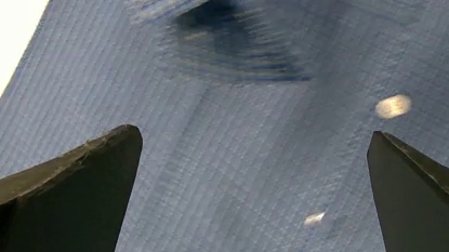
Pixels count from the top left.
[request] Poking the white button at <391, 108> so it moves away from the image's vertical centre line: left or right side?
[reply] Left
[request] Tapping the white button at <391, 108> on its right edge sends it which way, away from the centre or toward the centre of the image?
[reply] Toward the centre
